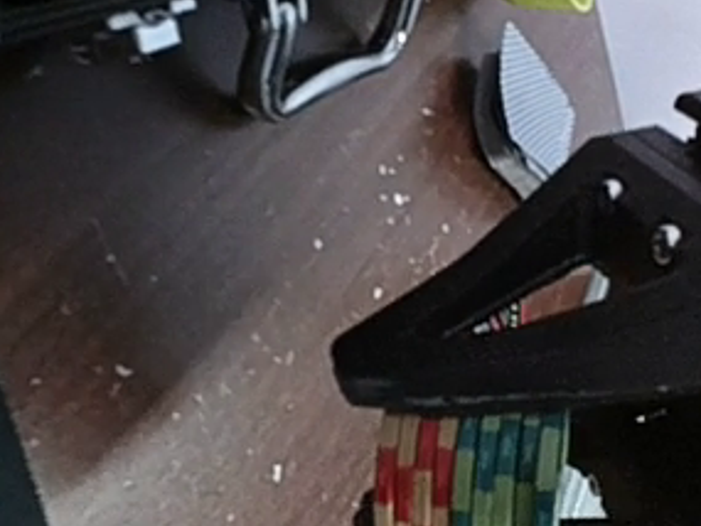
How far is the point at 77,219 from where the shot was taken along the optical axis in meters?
0.175

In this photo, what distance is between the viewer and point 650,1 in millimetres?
695

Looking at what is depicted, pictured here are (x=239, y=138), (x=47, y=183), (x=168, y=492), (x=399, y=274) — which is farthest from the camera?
(x=399, y=274)

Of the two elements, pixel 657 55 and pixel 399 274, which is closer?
pixel 399 274

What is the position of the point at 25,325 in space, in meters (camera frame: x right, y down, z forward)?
(-0.066, 0.014, 0.160)

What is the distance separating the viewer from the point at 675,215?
0.465 ft

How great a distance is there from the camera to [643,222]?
0.484ft

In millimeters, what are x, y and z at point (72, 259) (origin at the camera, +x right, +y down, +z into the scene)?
(-60, 0, 173)

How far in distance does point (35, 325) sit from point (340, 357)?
6.5cm

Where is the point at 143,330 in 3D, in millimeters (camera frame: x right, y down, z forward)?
(-49, 16, 191)

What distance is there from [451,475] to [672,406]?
0.194ft

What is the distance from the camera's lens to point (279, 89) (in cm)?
21.7

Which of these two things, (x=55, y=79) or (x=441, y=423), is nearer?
(x=441, y=423)

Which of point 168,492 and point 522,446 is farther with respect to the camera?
point 168,492

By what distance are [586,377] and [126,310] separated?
10.6cm

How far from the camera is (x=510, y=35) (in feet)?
1.230

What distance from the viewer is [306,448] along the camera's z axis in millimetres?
249

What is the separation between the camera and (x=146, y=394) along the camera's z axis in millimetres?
191

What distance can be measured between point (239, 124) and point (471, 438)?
0.125 meters

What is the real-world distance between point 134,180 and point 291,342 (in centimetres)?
7.7

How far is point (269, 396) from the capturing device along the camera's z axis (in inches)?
9.18

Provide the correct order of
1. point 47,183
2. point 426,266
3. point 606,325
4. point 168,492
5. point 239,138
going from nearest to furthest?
point 606,325
point 47,183
point 168,492
point 239,138
point 426,266

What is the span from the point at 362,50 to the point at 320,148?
0.042 meters
